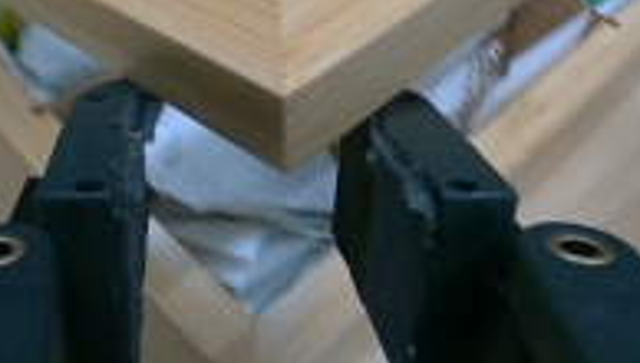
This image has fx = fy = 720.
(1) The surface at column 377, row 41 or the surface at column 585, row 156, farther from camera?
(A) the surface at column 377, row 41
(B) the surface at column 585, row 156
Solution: B
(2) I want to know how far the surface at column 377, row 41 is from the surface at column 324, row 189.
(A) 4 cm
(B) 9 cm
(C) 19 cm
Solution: B
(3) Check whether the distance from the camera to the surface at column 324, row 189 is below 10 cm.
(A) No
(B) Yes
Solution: A
